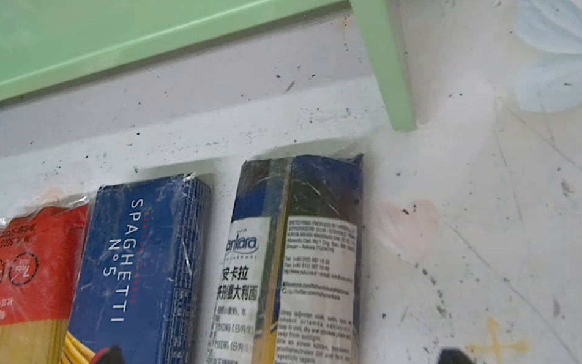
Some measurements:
Between the spot at pixel (548,29) and the spot at pixel (547,338), which is further from where the shot was taken?
The spot at pixel (548,29).
Depth of the spot at pixel (355,179) from the viewer?
Close to 9.0 inches.
What's the spatial distance between the spot at pixel (575,219) and the spot at pixel (522,249)?
Roughly 1.1 inches in a straight line.
depth of the spot at pixel (575,219)
I'd say 7.9 inches.
What is the true 3D distance from the spot at pixel (355,179) to the spot at pixel (548,29)?
Estimated: 5.5 inches.
Report the depth value at the spot at pixel (464,122).
Approximately 9.2 inches.
how far apart the spot at pixel (547,338) and the spot at pixel (24,76)
~10.4 inches
what depth is the spot at pixel (522,249) at
Roughly 8.0 inches from the viewpoint.
